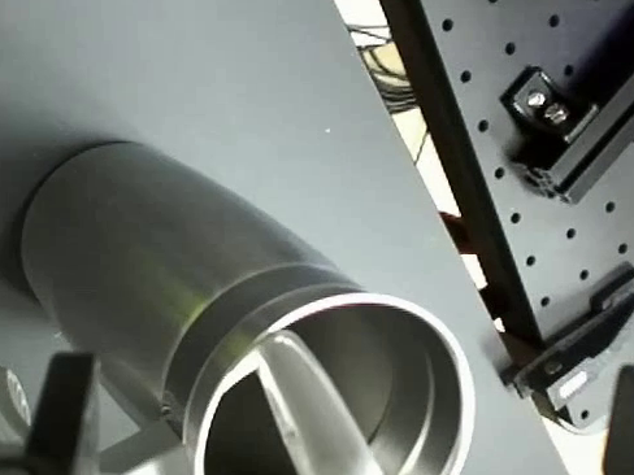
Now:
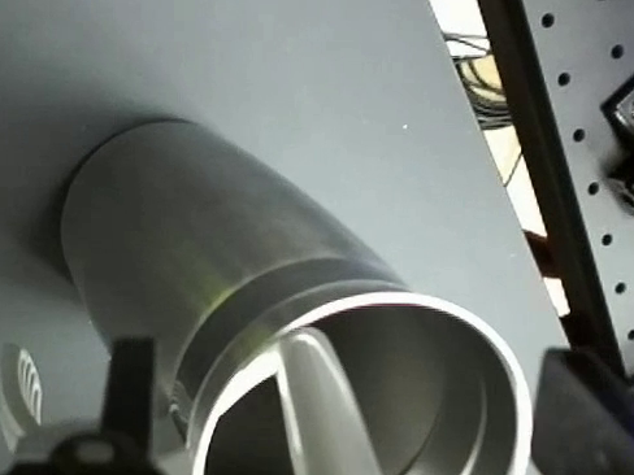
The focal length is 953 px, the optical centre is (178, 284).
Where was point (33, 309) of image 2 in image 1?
[6, 331]
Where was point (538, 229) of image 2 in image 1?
[452, 209]
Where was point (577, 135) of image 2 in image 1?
[481, 126]
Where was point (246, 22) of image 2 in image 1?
[177, 47]
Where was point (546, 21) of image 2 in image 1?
[446, 25]
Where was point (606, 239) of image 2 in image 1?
[514, 217]
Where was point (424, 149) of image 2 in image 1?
[347, 150]
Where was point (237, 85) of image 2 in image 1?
[173, 105]
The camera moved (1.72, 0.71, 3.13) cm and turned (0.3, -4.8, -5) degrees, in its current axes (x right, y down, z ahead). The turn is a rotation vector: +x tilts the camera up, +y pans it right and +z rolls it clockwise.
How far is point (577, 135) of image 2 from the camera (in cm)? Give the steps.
Match in image 1: (481, 126)
Lens distortion: small
With the camera's turn undone = (481, 126) rotated by (-0.3, 4.8, 5) degrees = (584, 158)
Shift in y = 158 - 135 = 23 px
Pixels from centre = 158 - 284 = -126 px
Depth = (focal length × move down - pixels from centre × move ahead) / shift = (953 × 0.71 - (-126) × 3.13) / 23 = (676.63 - (-394.38)) / 23 = 1071.01 / 23 = 46.6 cm
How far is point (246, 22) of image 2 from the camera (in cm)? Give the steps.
Match in image 1: (177, 47)
Lens distortion: small
With the camera's turn undone = (177, 47) rotated by (-0.3, 4.8, 5) degrees = (277, 56)
Shift in y = 56 - 22 = 34 px
Pixels from centre = 56 - 284 = -228 px
Depth = (focal length × move down - pixels from centre × move ahead) / shift = (953 × 0.71 - (-228) × 3.13) / 34 = (676.63 - (-713.64)) / 34 = 1390.27 / 34 = 40.9 cm
